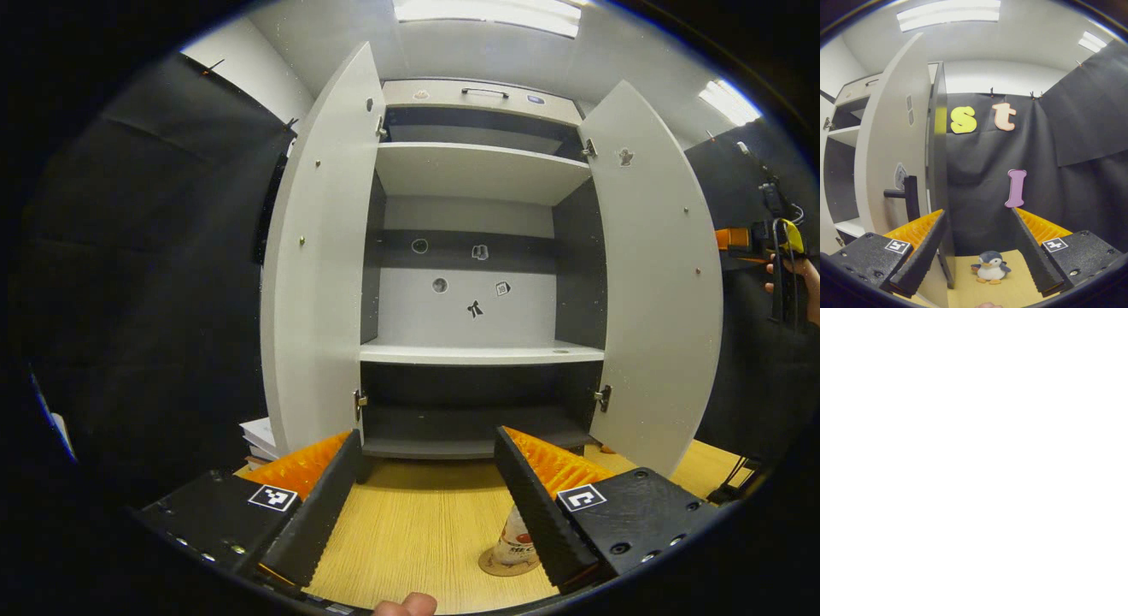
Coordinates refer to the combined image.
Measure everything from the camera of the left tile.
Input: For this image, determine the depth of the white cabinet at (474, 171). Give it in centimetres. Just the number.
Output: 51.8
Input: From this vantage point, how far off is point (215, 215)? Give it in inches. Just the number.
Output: 25.9
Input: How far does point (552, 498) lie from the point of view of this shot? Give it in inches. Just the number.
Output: 2.5
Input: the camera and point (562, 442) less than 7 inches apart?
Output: No.
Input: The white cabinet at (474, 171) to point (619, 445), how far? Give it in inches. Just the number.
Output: 26.7
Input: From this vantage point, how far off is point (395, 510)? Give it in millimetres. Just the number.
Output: 350
